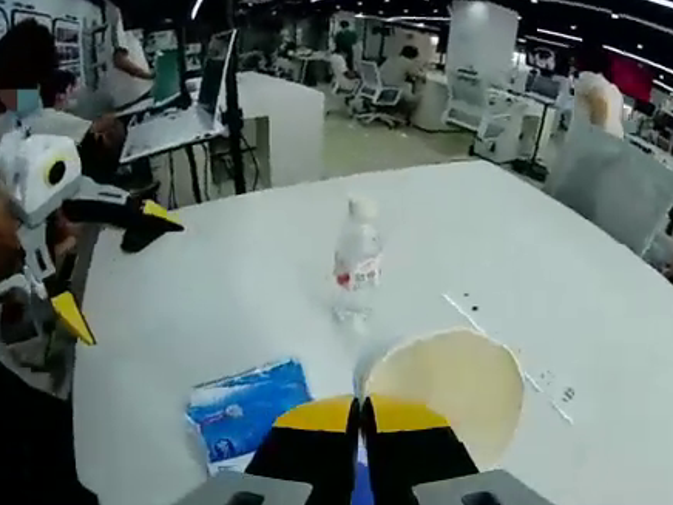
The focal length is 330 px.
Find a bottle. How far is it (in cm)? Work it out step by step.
Location: (360, 247)
Endpoints: (335, 259), (380, 259)
Apparent size = 380 − 335 = 45 px
Actual size ≈ 5.4 cm
Distance from the camera = focal length × actual size / apparent size = 330 × 5.4 / 45 = 39.6 cm
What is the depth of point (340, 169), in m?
2.804
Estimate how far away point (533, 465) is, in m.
0.277
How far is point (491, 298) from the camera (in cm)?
51.1
